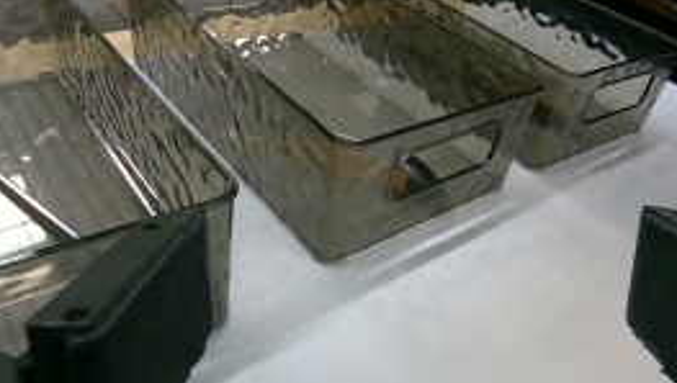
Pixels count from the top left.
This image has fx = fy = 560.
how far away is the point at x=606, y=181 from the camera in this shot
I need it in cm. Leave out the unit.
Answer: 39.2
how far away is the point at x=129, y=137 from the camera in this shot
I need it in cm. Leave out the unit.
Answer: 30.8
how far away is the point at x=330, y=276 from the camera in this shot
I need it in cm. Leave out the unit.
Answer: 28.8
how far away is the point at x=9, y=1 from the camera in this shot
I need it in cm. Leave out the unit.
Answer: 36.6
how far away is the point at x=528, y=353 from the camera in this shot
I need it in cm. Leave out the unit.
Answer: 26.1
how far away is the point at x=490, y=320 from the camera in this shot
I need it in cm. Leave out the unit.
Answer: 27.5
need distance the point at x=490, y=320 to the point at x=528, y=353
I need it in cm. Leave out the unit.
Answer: 2.5
